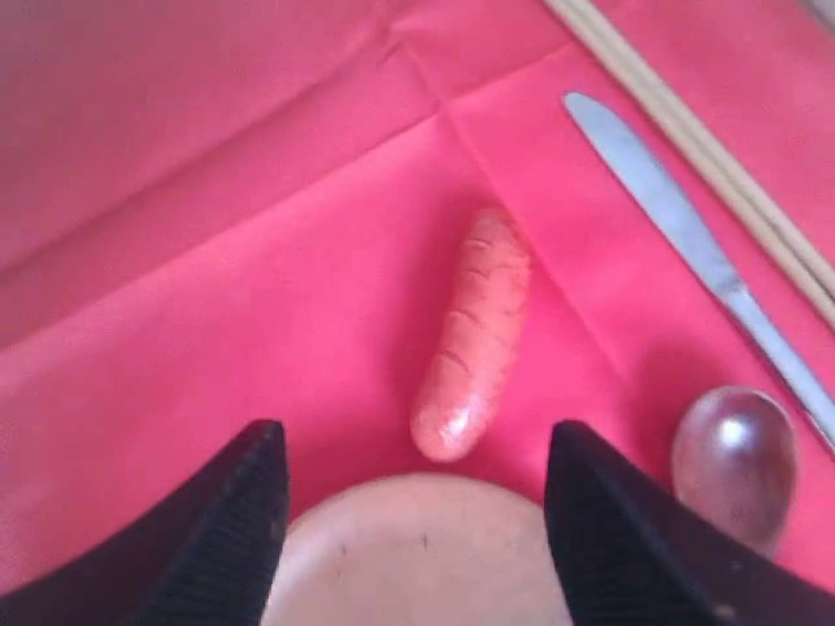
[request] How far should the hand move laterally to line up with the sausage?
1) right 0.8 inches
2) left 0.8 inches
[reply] 1
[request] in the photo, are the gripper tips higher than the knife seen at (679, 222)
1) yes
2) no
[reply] 2
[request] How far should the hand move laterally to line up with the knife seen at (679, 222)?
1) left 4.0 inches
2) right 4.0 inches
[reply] 2
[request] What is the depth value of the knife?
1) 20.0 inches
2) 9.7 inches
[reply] 2
